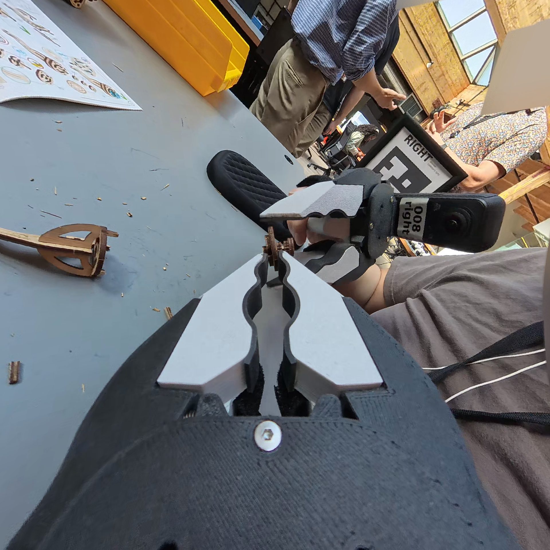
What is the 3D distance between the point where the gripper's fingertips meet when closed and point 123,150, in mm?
198

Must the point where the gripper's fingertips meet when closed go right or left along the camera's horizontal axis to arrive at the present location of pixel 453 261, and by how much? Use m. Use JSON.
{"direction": "right", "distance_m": 0.262}

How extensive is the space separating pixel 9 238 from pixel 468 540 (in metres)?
0.195

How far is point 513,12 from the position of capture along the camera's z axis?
2889 millimetres

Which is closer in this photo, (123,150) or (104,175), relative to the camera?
(104,175)

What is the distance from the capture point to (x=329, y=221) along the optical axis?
9.11 inches

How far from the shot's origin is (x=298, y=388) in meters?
0.076

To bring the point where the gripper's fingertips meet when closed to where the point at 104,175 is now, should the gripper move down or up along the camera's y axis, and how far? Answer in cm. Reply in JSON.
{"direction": "up", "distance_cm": 7.0}

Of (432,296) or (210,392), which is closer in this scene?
(210,392)

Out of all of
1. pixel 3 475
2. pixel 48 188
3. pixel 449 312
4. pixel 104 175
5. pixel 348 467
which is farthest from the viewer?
pixel 449 312

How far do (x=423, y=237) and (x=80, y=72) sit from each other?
15.18 inches

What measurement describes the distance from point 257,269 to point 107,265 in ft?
0.374

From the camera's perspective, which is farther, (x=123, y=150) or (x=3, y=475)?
(x=123, y=150)

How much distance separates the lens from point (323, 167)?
16.198ft

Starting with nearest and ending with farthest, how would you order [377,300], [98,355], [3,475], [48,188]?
[3,475] < [98,355] < [48,188] < [377,300]

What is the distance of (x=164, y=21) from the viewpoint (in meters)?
0.380

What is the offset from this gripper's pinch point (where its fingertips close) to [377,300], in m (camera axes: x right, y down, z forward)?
(0.174, 0.058, 0.239)

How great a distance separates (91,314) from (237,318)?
0.107 metres

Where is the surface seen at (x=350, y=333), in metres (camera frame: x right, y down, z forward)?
(0.026, 0.020, 0.079)

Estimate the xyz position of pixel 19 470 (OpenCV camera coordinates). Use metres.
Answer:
(-0.102, 0.078, 0.092)

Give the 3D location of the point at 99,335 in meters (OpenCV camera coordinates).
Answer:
(-0.102, 0.035, 0.134)

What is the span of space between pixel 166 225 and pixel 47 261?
0.304 ft

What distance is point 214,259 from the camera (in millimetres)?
233

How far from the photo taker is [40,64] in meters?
0.204

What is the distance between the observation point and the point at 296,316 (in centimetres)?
8.7

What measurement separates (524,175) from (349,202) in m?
6.581

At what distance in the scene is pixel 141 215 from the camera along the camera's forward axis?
200 mm
